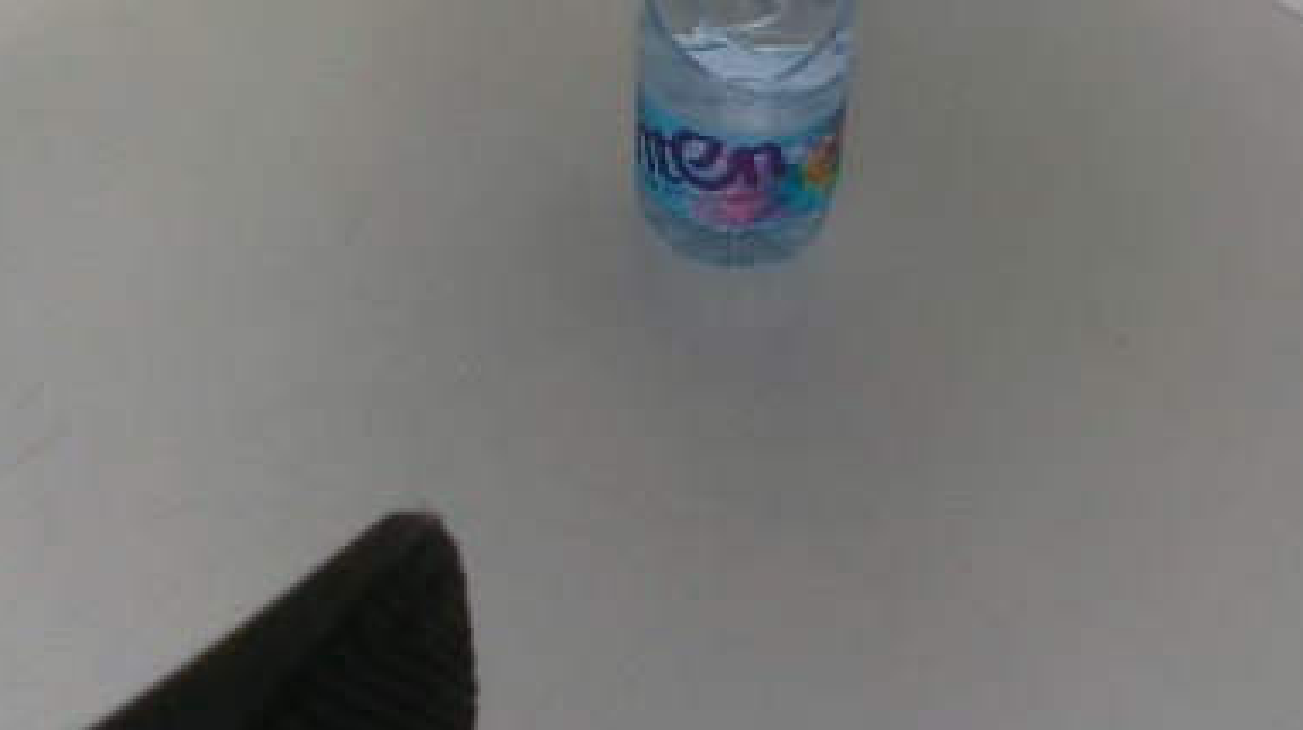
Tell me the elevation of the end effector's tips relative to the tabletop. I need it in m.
0.254 metres.
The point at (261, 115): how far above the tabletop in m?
0.000 metres.
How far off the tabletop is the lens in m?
0.356 metres.
